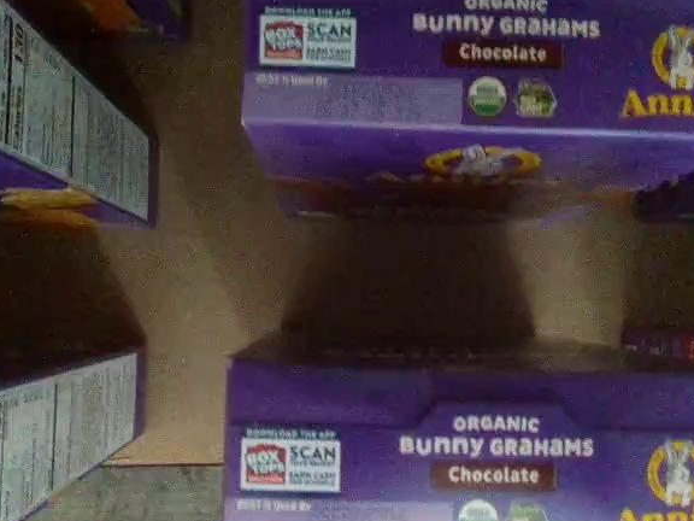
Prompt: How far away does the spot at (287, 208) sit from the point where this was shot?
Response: Approx. 341 mm

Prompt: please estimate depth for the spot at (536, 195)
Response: Approx. 276 mm

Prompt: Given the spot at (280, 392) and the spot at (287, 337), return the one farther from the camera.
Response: The spot at (287, 337)

